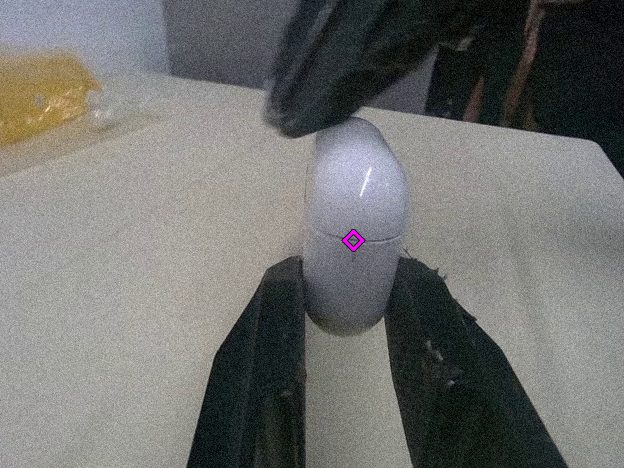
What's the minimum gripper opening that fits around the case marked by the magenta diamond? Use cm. roughly 2.0 centimetres
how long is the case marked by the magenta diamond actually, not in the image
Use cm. roughly 4.7 centimetres
